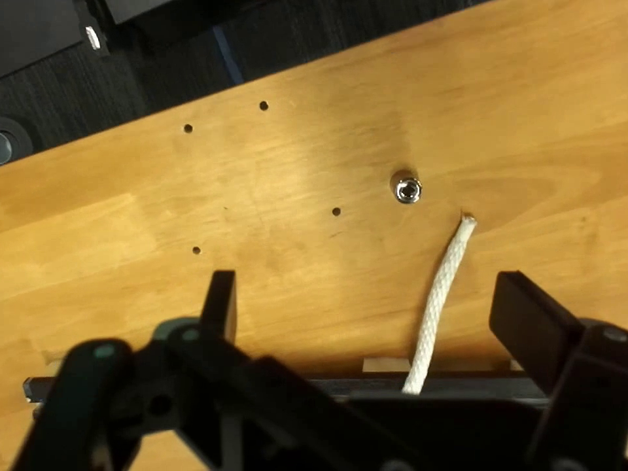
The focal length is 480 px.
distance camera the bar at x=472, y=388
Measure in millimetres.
525 millimetres
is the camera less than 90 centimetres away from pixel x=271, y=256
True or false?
True
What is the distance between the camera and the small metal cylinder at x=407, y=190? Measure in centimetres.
48.4 centimetres
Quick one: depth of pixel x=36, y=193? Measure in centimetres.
50.3 centimetres
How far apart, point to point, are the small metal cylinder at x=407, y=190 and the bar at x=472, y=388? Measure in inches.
8.8 inches
